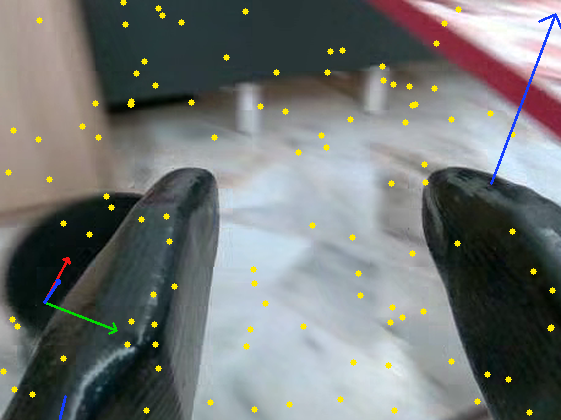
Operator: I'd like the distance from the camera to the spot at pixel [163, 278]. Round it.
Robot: 6 centimetres
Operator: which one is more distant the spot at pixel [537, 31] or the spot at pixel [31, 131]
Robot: the spot at pixel [31, 131]
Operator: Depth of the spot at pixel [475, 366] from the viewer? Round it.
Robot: 8 centimetres
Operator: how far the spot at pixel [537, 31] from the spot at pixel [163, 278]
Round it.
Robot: 30 centimetres
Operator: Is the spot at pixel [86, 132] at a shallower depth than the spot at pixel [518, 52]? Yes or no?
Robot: no
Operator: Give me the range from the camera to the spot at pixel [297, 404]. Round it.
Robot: 85 centimetres
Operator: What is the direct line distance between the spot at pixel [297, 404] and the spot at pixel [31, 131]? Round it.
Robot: 69 centimetres
